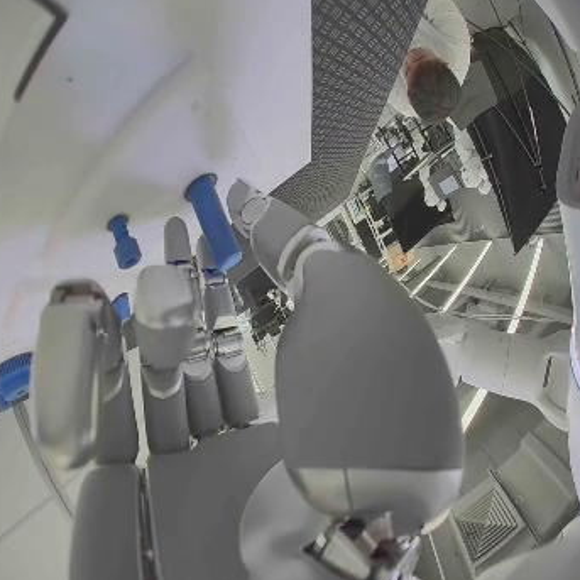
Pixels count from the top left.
The blue peg @ <212, 218> is how far from the camera?
Answer: The camera is 11 cm from the blue peg @ <212, 218>.
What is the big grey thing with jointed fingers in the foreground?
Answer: It is a robotic hand.
What's the 3D distance the spot at <205, 166> to the spot at <178, 186>?
Answer: Close to 2 cm.
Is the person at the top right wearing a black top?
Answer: No, the top is white.
Is the spot at <315, 210> set back farther from the camera than the spot at <317, 114>? Return a boolean.
Answer: true
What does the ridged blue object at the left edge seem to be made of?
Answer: It seems to be made of plastic.
